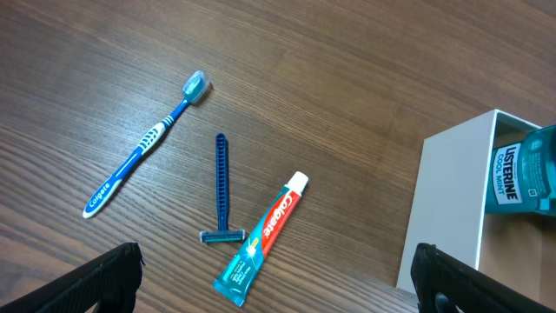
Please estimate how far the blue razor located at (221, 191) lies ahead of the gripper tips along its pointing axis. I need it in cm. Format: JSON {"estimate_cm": 17.8}
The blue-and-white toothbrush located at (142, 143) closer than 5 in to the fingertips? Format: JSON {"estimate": false}
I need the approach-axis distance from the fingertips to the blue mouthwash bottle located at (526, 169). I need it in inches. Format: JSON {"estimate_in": 5.7}
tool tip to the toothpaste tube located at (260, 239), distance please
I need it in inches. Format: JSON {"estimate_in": 7.6}
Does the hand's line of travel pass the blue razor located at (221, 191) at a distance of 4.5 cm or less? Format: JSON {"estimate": false}
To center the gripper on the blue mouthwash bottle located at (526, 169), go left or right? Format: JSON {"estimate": "right"}
